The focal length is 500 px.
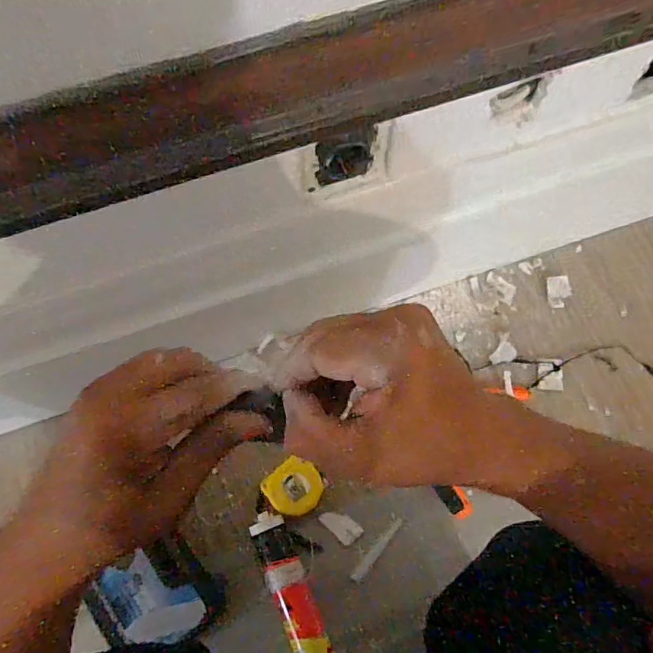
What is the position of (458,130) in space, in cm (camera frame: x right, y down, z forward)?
(12.9, -18.8, 52.2)

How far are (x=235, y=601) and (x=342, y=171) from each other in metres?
0.525

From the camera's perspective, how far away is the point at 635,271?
84.2 centimetres

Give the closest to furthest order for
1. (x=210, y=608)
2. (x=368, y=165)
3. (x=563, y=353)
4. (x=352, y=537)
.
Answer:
1. (x=368, y=165)
2. (x=210, y=608)
3. (x=352, y=537)
4. (x=563, y=353)

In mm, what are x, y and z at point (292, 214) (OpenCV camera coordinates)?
(-44, -138, 660)

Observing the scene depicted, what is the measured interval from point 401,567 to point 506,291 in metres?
0.449

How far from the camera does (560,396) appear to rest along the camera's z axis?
76.3cm

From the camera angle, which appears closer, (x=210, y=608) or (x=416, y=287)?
(x=210, y=608)

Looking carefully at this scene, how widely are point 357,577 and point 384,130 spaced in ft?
1.787

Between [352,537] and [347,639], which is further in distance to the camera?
[352,537]

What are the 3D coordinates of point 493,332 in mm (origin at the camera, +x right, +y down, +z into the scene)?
(259, 13, 793)

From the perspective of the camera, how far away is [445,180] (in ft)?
1.925

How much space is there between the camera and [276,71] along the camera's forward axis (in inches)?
17.57

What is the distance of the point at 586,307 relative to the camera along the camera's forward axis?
0.800m

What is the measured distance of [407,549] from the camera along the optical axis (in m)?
0.667

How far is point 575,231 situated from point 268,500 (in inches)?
24.96

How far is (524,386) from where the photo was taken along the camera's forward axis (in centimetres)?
76.5

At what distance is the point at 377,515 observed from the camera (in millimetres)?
686

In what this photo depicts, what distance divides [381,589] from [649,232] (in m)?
0.727

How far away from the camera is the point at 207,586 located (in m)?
0.606

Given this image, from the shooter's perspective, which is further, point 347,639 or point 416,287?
point 416,287

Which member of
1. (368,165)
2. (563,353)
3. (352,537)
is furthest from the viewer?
(563,353)

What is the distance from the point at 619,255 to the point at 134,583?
0.878 meters
